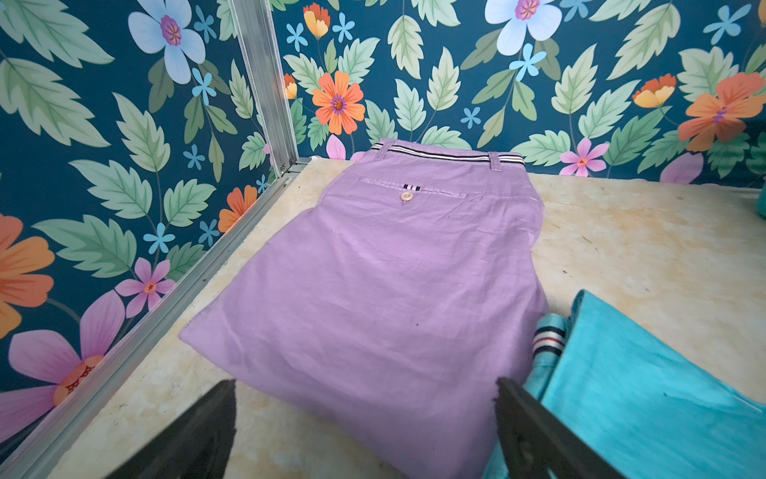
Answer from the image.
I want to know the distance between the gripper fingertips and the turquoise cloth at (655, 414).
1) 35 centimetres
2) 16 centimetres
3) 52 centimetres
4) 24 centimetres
2
